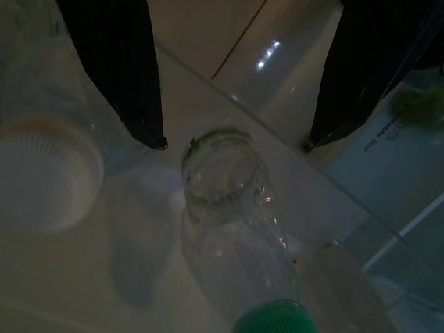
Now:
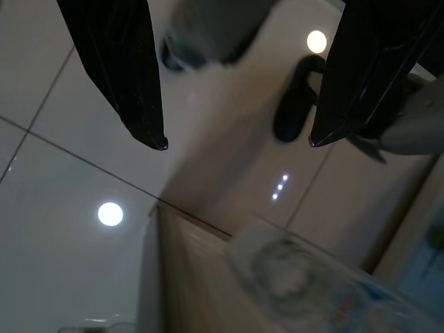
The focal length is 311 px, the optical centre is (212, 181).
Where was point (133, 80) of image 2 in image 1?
on the gripper
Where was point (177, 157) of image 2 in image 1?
out of view
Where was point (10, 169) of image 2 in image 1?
out of view
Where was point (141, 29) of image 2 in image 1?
on the gripper
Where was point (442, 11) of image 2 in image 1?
on the gripper
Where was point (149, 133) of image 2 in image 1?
on the gripper
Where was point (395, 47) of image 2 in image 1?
on the gripper
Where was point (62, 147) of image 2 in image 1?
out of view
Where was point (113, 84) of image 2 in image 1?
on the gripper
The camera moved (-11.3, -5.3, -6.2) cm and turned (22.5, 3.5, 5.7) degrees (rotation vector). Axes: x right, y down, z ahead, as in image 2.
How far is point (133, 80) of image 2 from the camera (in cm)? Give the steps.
In image 1: it moves with the camera, so can't triangulate
Depth ≈ 7.9 cm
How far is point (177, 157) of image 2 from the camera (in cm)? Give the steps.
In image 1: out of view, so can't triangulate
Depth ≈ 62.8 cm
